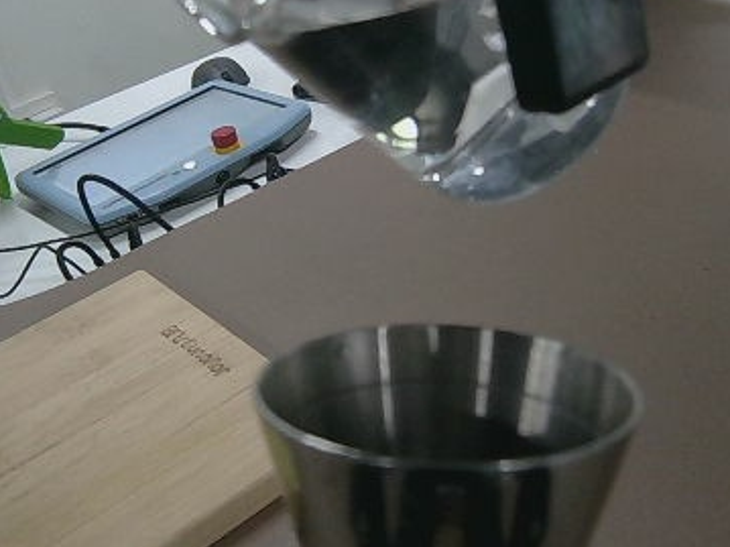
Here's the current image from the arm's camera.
Operator: Which has the lower depth value, pixel column 179, row 299 or pixel column 1, row 491?
Robot: pixel column 1, row 491
Operator: Depth-wise, which is further back, pixel column 629, row 100 or pixel column 582, row 11?
Robot: pixel column 629, row 100
Operator: What's the depth of pixel column 98, row 430 in this frame? No need to be exact.
Robot: 20 inches
Operator: From the camera's viewpoint, is pixel column 539, row 47 closer in than pixel column 545, row 322? Reply YES or NO.
Robot: YES
Operator: For the log: distance between pixel column 629, row 100 and pixel column 179, row 299? No need to be exact.
Robot: 16 inches
